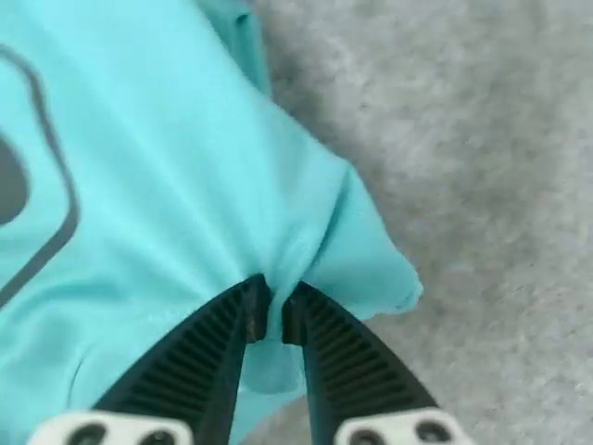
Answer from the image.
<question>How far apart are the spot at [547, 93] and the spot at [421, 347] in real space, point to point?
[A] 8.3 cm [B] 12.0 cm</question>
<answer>[B]</answer>
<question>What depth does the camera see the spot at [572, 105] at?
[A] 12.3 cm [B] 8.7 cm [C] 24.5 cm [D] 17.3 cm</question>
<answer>[D]</answer>
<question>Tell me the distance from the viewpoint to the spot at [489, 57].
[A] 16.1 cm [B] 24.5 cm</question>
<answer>[A]</answer>
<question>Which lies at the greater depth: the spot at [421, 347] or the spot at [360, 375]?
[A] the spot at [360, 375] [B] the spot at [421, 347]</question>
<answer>[B]</answer>
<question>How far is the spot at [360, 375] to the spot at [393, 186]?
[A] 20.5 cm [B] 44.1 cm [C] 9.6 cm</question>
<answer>[C]</answer>
